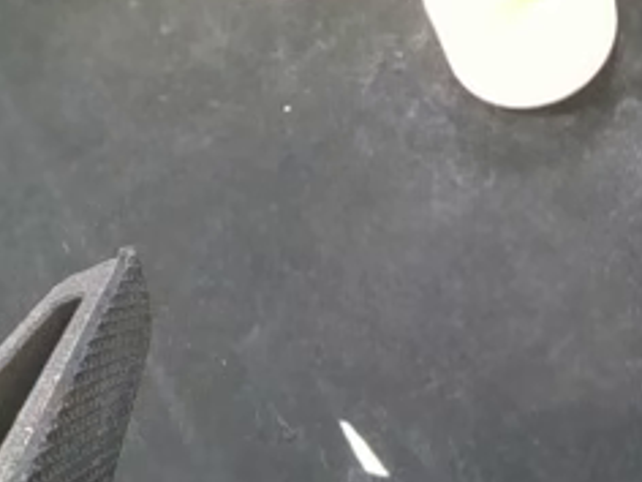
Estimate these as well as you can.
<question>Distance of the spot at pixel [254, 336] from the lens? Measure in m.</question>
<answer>The spot at pixel [254, 336] sits about 0.292 m away.</answer>
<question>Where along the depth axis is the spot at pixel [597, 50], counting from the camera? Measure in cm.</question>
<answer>Its depth is about 27.4 cm.</answer>
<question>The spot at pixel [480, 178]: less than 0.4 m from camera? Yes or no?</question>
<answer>yes</answer>
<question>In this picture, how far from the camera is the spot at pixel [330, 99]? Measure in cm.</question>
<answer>Somewhere near 31.8 cm.</answer>
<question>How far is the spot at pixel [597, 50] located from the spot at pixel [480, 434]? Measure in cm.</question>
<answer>Around 12.4 cm.</answer>
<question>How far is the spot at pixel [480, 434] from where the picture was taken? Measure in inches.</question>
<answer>Estimated at 9.8 in.</answer>
